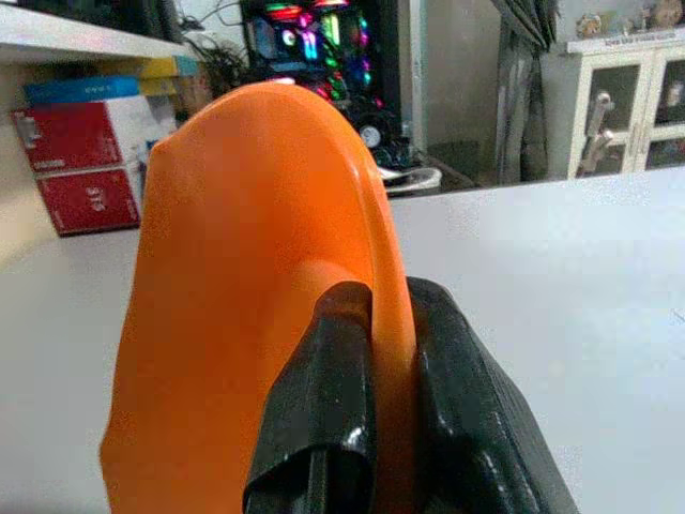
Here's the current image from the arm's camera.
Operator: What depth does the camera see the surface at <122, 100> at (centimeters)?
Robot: about 76.9cm
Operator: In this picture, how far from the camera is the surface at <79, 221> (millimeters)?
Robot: about 767mm
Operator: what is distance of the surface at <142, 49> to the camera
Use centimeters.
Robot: about 78.6cm
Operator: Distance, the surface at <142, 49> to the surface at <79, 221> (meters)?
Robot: about 0.329m
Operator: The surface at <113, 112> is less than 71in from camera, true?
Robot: yes
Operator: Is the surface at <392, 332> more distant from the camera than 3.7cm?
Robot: yes
